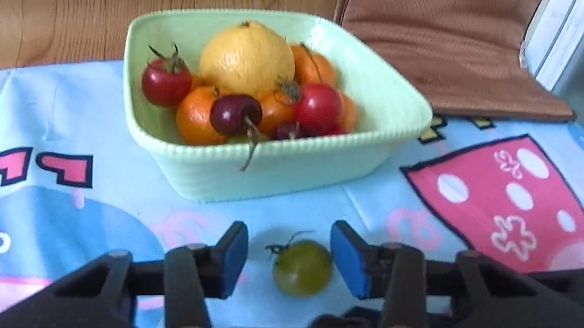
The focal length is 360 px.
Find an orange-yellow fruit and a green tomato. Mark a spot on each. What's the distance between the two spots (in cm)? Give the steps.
Orange-yellow fruit: pixel (245, 59), depth ≈ 21.5 cm
Green tomato: pixel (304, 264), depth ≈ 14.5 cm
Difference across the image ≈ 11.0 cm
Depth difference = 21.5 - 14.5 = 7.0 cm
Total distance = √(difference across the image² + depth difference²) = √(11.0² + 7.0²) = 13.0 cm
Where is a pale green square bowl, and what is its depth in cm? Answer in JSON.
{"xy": [394, 113], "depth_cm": 22.6}
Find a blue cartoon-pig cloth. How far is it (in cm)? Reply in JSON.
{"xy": [27, 177], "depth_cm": 16.1}
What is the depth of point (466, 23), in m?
0.433
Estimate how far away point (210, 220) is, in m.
0.177
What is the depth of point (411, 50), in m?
0.407
